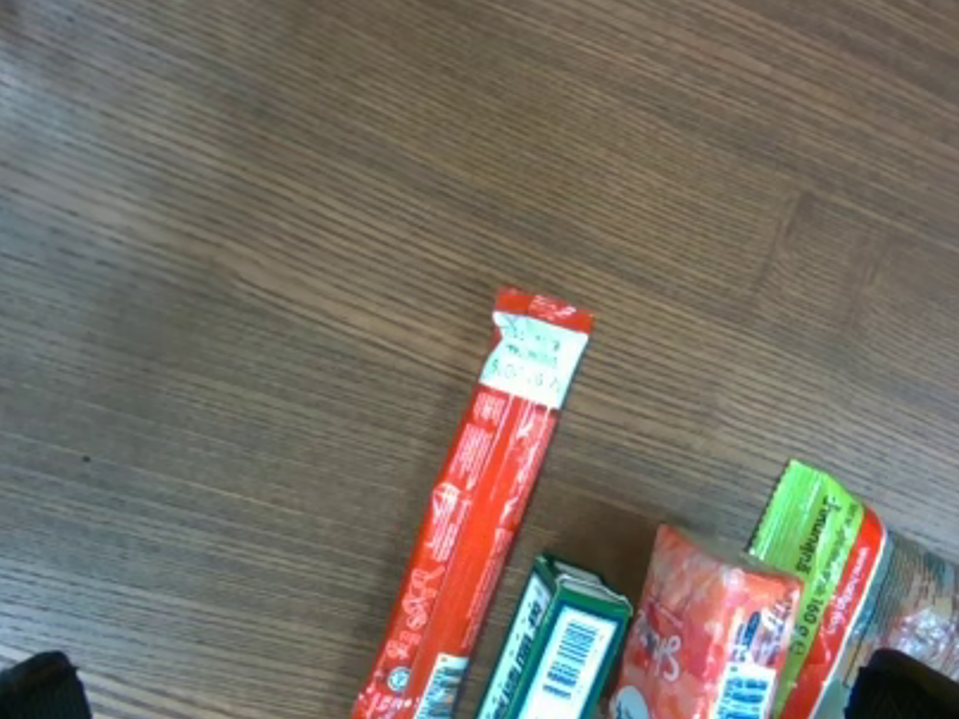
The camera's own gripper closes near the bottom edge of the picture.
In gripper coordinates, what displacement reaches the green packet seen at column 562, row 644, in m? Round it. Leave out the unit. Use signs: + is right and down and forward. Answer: [+0.03, +0.08, +0.10]
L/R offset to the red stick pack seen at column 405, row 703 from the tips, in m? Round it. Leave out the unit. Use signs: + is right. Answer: -0.02
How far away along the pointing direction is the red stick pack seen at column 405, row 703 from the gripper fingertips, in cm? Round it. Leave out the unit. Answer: 11
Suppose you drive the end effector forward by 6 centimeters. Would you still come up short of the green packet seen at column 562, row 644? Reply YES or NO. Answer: YES
